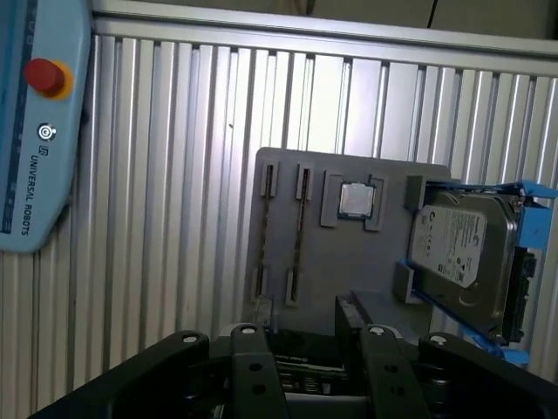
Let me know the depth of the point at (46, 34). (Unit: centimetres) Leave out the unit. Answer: 31.7
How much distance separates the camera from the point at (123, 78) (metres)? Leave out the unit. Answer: 0.354
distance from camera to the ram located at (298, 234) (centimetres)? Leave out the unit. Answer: 36.2
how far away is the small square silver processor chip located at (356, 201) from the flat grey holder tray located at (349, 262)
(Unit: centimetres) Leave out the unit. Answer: 6.7
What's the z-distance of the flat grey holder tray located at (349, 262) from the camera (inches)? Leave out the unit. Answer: 14.5
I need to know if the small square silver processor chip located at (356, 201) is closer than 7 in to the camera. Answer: No.
